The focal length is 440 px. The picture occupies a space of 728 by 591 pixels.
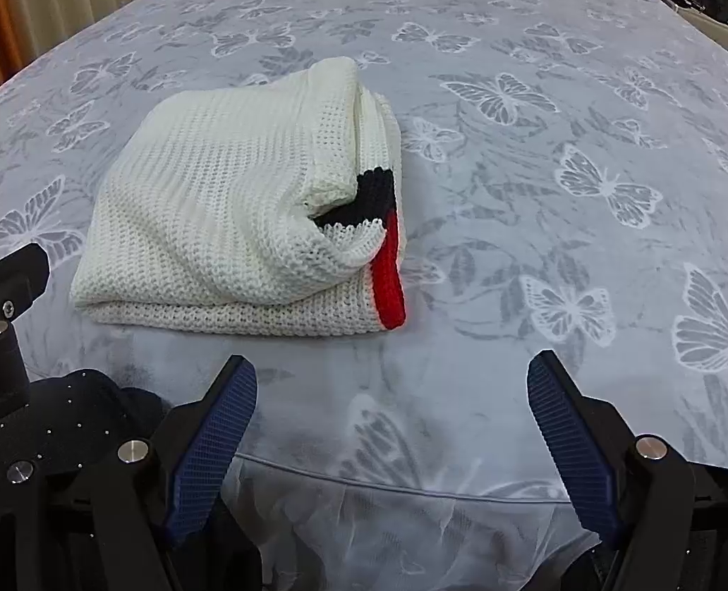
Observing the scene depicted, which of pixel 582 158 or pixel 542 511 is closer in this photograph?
pixel 542 511

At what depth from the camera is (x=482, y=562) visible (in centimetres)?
19.4

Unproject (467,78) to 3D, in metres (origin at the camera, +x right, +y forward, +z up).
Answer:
(0.126, 0.483, 0.267)

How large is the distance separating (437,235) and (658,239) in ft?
0.656

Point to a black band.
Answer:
[365,199]

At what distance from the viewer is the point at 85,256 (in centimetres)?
25.4

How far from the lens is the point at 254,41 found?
57.4 cm

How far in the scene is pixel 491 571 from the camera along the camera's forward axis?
194mm

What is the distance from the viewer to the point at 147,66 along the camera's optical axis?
0.535 metres

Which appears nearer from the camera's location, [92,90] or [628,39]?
[92,90]

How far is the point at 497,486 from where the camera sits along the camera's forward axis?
0.685 feet

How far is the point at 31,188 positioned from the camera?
1.183 ft

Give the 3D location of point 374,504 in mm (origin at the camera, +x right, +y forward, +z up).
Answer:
(4, 208, -108)

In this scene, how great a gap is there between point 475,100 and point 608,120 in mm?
170

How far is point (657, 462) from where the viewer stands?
0.219 feet

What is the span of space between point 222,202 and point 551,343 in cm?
22.0

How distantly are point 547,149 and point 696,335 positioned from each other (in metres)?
0.232

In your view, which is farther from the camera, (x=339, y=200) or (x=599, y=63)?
(x=599, y=63)
